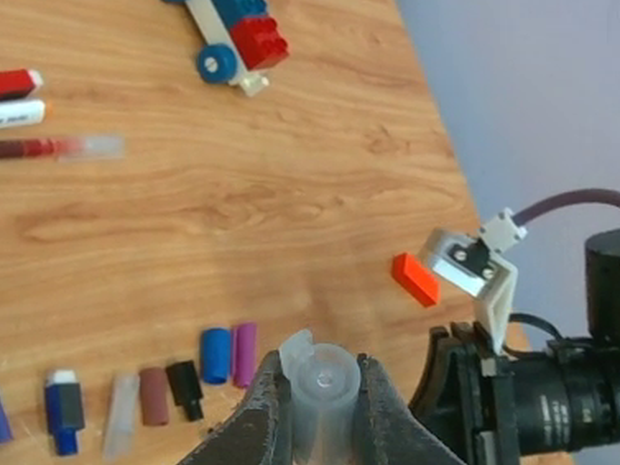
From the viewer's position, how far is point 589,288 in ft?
1.276

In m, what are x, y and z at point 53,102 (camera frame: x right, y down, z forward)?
(-0.143, -0.072, 0.409)

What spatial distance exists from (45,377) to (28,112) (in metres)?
0.139

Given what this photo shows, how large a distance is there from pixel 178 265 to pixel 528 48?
0.560 m

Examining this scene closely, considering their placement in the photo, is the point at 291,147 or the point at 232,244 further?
the point at 291,147

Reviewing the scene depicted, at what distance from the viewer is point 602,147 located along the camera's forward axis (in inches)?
30.46

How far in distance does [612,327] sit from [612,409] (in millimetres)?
46

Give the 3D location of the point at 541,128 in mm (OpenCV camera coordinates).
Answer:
(265, -117, 813)

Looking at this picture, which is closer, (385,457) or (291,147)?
(385,457)

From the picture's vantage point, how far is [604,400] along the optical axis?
380mm

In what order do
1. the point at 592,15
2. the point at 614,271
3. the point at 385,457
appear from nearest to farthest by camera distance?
1. the point at 385,457
2. the point at 614,271
3. the point at 592,15

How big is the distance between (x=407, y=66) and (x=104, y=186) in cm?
47.8

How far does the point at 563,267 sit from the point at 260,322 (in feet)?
1.527

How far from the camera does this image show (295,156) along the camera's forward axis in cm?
57.0

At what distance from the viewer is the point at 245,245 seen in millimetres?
484

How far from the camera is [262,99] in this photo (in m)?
0.566

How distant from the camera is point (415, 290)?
61.3cm

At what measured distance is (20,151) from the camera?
37.2 centimetres

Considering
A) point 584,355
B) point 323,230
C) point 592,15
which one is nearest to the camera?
point 584,355

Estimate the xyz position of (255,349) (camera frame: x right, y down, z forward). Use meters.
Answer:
(-0.034, 0.075, 0.452)

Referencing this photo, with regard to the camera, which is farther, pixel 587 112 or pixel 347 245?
pixel 587 112

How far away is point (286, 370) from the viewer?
0.127 meters

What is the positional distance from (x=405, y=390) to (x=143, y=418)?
0.255 metres
